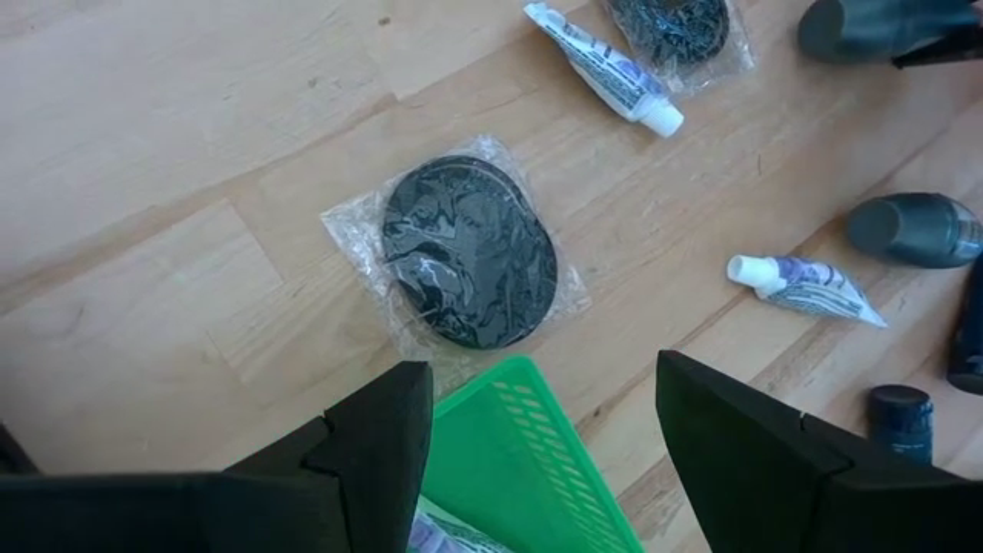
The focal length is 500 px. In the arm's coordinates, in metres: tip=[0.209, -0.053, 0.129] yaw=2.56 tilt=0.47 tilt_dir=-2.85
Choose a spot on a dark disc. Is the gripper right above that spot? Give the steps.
Dark disc: pixel (469, 251)
Where the gripper would land: (429, 324)
Error right in the picture: about 0.020 m
Error up in the picture: about 0.036 m
Picture right, in the arm's axes = (cos(yaw), sin(yaw)) = (cos(2.56), sin(2.56)) = (-0.836, 0.549)
Picture up, in the arm's axes = (-sin(yaw), cos(yaw)) = (-0.549, -0.836)
Move = error right * picture right + error up * picture up = 0.020 * (-0.836, 0.549) + 0.036 * (-0.549, -0.836) = (-0.036, -0.019) m
Target = tip + move = (0.209, -0.053) + (-0.036, -0.019) = (0.173, -0.072) m
Length of the move = sqrt((-0.036)^2 + (-0.019)^2) = 0.041 m
Lined up (within 0.02 m)? 0.041 >= 0.02, so no
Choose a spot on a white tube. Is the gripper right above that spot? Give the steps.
White tube: pixel (625, 86)
Where the gripper would land: (429, 324)
Error right in the picture: about 0.099 m
Error up in the picture: about 0.120 m
Picture right, in the arm's axes = (cos(yaw), sin(yaw)) = (cos(2.56), sin(2.56)) = (-0.836, 0.549)
Picture up, in the arm's axes = (-sin(yaw), cos(yaw)) = (-0.549, -0.836)
Move = error right * picture right + error up * picture up = 0.099 * (-0.836, 0.549) + 0.120 * (-0.549, -0.836) = (-0.149, -0.046) m
Target = tip + move = (0.209, -0.053) + (-0.149, -0.046) = (0.060, -0.099) m
Length of the move = sqrt((-0.149)^2 + (-0.046)^2) = 0.156 m
Lined up (within 0.02 m)? 0.156 >= 0.02, so no
